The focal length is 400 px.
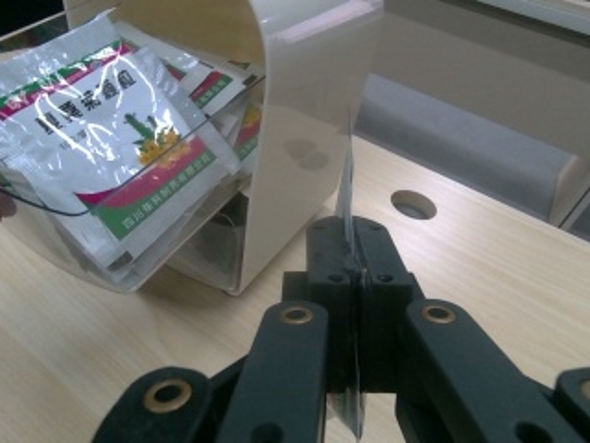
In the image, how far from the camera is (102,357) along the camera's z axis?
24.5 centimetres

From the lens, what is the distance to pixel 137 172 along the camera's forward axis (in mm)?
166

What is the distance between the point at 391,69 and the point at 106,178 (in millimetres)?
1528

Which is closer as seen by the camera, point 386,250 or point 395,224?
point 386,250

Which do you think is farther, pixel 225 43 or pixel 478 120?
pixel 478 120

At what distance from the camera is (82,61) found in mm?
164

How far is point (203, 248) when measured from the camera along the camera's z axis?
0.252 meters

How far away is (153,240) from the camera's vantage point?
17.2cm

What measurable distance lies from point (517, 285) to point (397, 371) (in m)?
0.325

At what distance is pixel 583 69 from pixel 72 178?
1.490m

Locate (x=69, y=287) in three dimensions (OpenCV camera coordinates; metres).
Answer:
(-0.155, 0.045, 0.278)

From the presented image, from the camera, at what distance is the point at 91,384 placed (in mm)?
232

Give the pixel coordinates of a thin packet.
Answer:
(349, 240)

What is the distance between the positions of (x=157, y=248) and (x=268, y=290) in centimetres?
13.4

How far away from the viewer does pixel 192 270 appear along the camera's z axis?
10.42 inches

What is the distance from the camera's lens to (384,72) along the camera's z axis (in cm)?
153.3

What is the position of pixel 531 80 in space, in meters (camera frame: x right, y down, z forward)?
(0.773, -0.460, 1.277)

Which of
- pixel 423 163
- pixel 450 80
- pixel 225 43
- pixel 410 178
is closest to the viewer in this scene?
pixel 225 43
